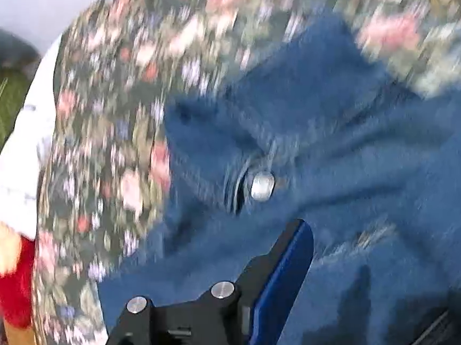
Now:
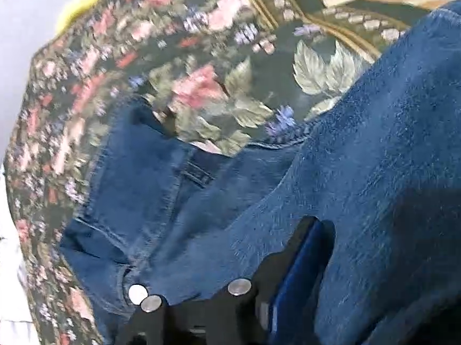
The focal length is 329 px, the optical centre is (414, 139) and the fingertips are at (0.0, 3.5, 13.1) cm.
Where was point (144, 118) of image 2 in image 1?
[346, 32]
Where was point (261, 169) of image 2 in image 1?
out of view
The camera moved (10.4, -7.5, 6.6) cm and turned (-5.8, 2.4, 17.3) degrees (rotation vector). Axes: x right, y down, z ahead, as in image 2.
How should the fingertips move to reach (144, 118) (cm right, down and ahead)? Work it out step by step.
Same point in image 1: (346, 32)
Lens distortion: too large to triangulate
Depth by eye ≈ 17.4 cm
Right of the camera ≈ -19.3 cm
Down from the camera ≈ -1.5 cm
From the fingertips = (right, down, depth) − fingertips = (-19.3, -1.5, 17.4) − (0.0, 3.5, 13.1) = (-19.3, -5.0, 4.3) cm
Would the fingertips close on that exact spot? no
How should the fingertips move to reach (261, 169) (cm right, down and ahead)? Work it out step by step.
Same point in image 1: out of view, so can't triangulate
Depth by eye ≈ 17.2 cm
Right of the camera ≈ -8.7 cm
Down from the camera ≈ 1.7 cm
From the fingertips = (right, down, depth) − fingertips = (-8.7, 1.7, 17.2) − (0.0, 3.5, 13.1) = (-8.7, -1.8, 4.1) cm
Would the fingertips close on that exact spot? no
